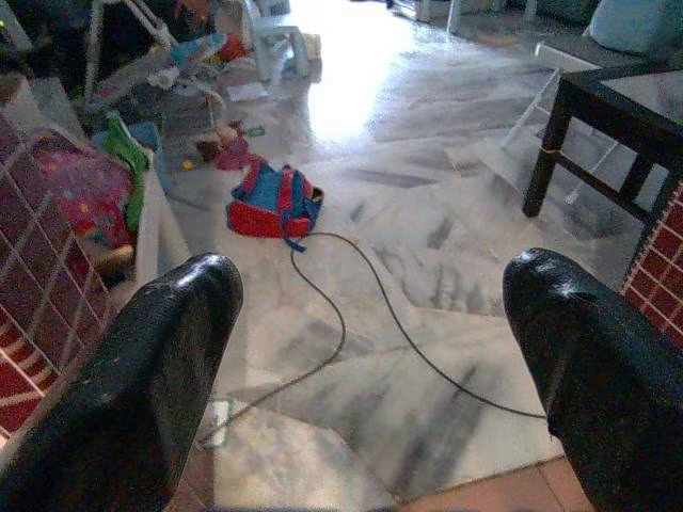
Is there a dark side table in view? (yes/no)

Yes.

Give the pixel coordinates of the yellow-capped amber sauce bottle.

I'd need a view that shows the yellow-capped amber sauce bottle, and this one doesn't.

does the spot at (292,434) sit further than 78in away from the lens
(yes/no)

No.

